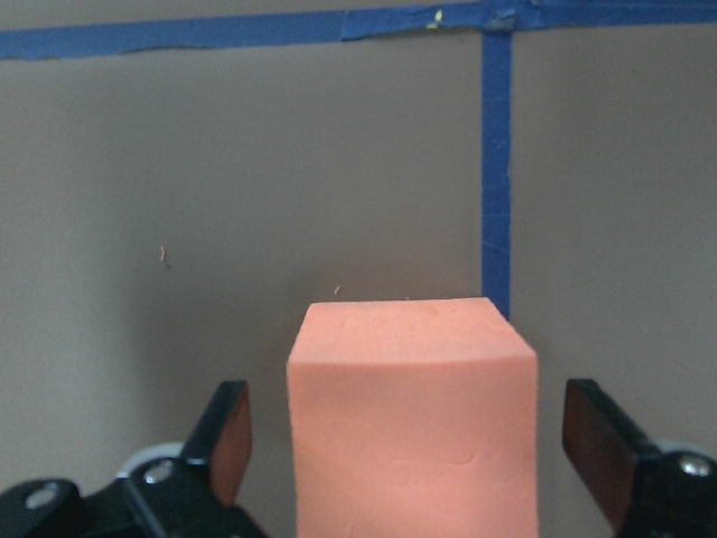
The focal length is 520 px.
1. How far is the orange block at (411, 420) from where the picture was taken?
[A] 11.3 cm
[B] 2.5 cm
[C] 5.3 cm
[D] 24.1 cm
[A] 11.3 cm
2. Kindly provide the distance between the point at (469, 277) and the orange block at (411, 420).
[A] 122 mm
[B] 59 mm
[B] 59 mm
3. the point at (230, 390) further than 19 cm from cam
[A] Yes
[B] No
[B] No
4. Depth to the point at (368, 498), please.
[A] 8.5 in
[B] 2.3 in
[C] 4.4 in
[C] 4.4 in
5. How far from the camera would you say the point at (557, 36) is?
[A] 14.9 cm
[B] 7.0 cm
[A] 14.9 cm
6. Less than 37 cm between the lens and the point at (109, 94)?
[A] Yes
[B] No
[A] Yes
